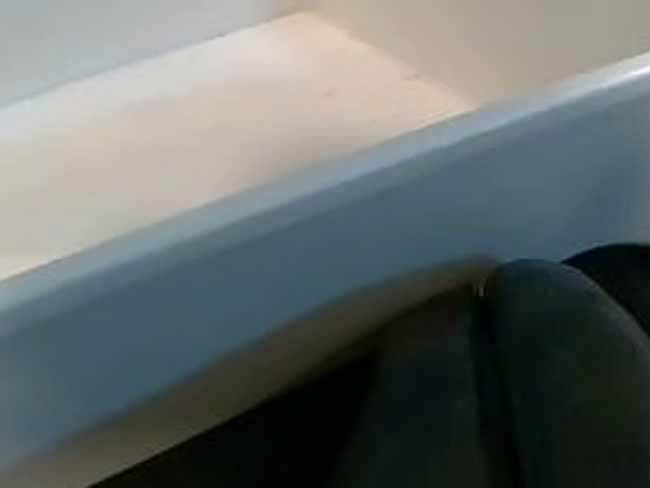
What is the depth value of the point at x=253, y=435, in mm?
The point at x=253, y=435 sits about 95 millimeters away.
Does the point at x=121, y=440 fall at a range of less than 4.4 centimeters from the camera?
no
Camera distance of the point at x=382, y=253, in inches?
About 3.1 inches from the camera.
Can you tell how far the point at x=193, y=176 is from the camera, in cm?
11.9 centimeters.
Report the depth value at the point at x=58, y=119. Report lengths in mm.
It's about 124 millimeters away.
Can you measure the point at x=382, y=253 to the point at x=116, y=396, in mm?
That's roughly 24 millimeters.
